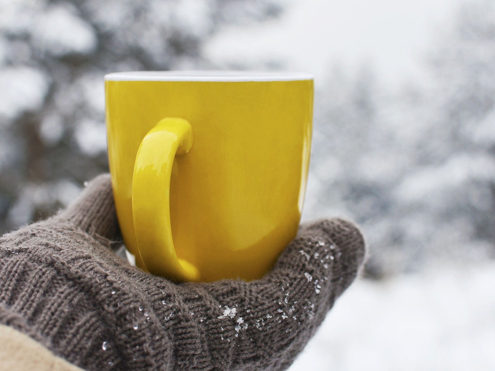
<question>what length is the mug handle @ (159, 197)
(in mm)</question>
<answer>62</answer>
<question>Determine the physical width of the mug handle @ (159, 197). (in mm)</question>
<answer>15</answer>
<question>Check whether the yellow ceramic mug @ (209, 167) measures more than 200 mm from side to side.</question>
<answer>No.</answer>
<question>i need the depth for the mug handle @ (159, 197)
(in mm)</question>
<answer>234</answer>
